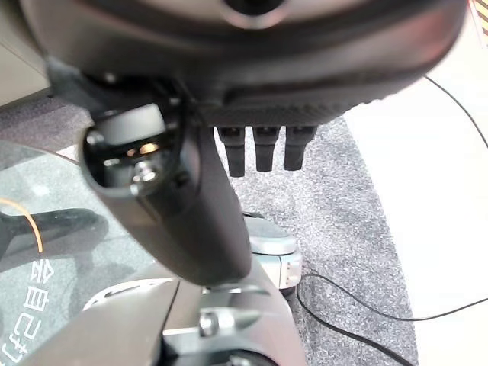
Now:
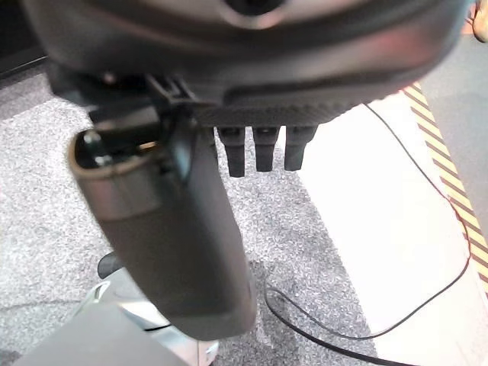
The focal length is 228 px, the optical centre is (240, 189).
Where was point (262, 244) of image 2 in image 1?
[320, 221]
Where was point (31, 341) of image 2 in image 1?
[143, 261]
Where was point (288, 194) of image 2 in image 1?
[352, 179]
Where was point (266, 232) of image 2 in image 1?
[325, 211]
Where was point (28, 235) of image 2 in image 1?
hidden
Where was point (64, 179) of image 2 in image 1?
hidden
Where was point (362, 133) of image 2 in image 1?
[443, 126]
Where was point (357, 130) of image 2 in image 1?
[438, 122]
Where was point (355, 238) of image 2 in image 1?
[414, 230]
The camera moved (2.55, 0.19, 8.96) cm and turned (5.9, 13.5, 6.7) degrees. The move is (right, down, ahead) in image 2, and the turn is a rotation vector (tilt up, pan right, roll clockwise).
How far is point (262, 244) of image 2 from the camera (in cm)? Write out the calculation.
Match in image 1: (320, 221)
Lens distortion: small
Without the rotation = (320, 221) rotated by (-5.9, -13.5, -6.7) degrees = (269, 237)
Disparity in x = 269 - 262 = 7 px, too small to triangulate
Estimated depth ≈ 49.9 cm
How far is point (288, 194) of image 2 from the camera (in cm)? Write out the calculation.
Match in image 1: (352, 179)
Lens distortion: small
Without the rotation = (352, 179) rotated by (-5.9, -13.5, -6.7) degrees = (291, 193)
Disparity in x = 291 - 288 = 3 px, too small to triangulate
Estimated depth ≈ 53.9 cm
